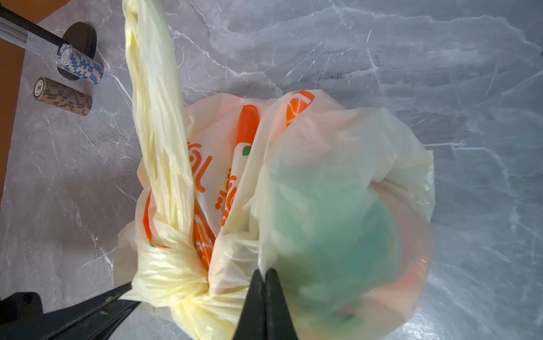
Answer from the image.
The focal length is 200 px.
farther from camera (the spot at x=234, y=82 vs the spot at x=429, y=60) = spot at x=234, y=82
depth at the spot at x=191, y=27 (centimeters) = 30
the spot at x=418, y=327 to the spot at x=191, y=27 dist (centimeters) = 43
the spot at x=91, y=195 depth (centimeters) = 34
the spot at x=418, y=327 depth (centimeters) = 17
